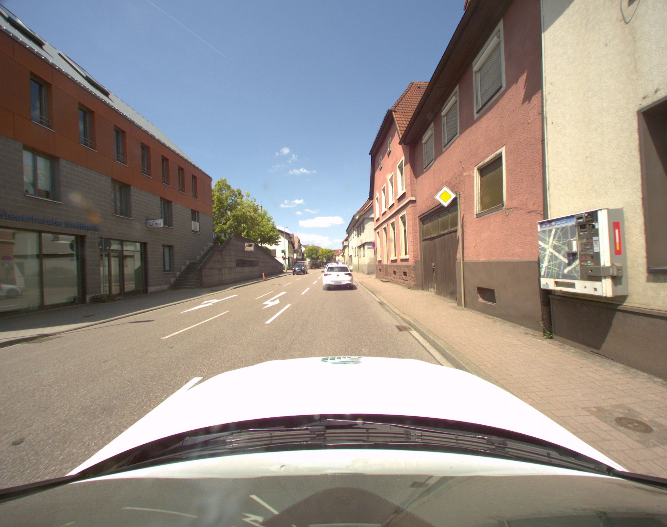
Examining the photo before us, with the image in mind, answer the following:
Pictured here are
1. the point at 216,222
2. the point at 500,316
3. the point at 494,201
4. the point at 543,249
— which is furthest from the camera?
the point at 216,222

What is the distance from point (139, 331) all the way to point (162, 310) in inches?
142

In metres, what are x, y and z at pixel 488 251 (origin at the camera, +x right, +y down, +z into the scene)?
(3.46, -0.23, 5.74)

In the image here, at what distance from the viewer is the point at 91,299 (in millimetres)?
11124

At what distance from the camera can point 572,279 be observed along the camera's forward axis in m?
3.28

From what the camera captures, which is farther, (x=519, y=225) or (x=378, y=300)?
(x=378, y=300)

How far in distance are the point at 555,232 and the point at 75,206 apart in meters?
16.0

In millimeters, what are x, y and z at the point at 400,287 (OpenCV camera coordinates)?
(3212, 1268, 12793)

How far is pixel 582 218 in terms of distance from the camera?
307 centimetres

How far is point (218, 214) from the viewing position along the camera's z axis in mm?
29668

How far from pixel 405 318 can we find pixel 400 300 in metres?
2.83

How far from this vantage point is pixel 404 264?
501 inches

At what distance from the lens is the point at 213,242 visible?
24256 mm

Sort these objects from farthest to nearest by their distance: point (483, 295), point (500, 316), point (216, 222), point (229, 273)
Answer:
1. point (216, 222)
2. point (229, 273)
3. point (483, 295)
4. point (500, 316)

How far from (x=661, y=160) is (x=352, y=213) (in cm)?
3017

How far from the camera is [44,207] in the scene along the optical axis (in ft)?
31.0

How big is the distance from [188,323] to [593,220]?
8.40m

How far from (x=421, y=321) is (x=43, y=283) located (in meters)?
13.7

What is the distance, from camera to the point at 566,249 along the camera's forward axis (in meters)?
3.27

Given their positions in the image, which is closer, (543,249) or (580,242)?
(580,242)

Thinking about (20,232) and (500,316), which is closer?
(500,316)

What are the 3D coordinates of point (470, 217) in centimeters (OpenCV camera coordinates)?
(349, -117, 660)

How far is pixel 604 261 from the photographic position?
2972mm
